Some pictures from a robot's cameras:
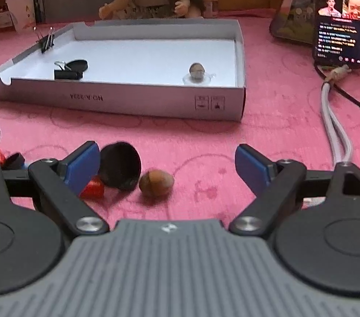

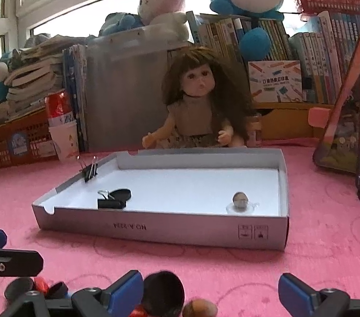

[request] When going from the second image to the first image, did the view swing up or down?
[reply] down
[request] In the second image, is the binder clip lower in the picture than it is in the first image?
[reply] yes
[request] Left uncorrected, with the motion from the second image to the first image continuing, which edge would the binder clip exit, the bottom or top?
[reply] top
